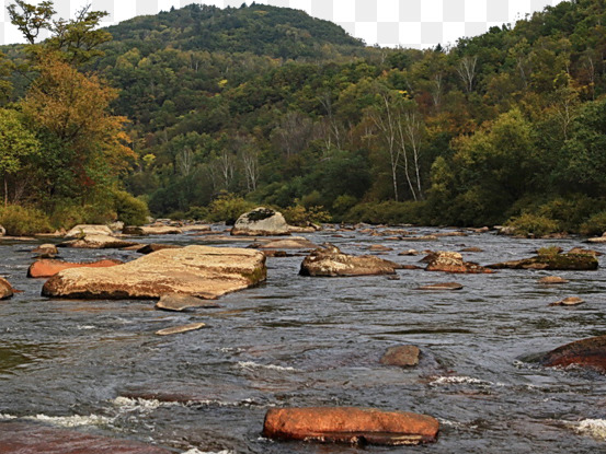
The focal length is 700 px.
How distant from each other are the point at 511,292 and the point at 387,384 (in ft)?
28.8

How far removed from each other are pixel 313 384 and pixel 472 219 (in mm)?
52112

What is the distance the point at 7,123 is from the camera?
43.8 m

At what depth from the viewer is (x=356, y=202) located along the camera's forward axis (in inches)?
3151

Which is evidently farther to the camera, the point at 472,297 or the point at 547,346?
the point at 472,297

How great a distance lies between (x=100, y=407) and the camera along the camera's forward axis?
21.1 ft

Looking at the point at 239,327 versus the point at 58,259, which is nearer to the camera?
the point at 239,327

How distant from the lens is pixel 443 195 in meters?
61.7

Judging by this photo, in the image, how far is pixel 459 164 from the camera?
201 feet

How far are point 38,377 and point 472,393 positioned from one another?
4.63 meters

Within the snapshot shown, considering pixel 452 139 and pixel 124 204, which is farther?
pixel 452 139

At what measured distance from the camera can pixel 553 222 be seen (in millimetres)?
41510

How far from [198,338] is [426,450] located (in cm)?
510

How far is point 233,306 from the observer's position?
13.1m

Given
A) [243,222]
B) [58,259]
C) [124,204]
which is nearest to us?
[58,259]

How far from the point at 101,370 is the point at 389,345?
12.7 feet

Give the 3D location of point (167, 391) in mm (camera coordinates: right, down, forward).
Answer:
(-1379, 1668, 6997)

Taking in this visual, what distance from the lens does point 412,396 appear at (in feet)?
22.8

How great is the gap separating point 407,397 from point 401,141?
6838 cm

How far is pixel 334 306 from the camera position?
13.4 m

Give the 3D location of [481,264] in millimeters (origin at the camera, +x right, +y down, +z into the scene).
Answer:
(5620, 1186, 22549)

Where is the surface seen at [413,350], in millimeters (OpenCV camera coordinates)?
(1331, 1500, 8549)

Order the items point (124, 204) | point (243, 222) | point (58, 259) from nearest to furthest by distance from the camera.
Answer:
point (58, 259), point (243, 222), point (124, 204)
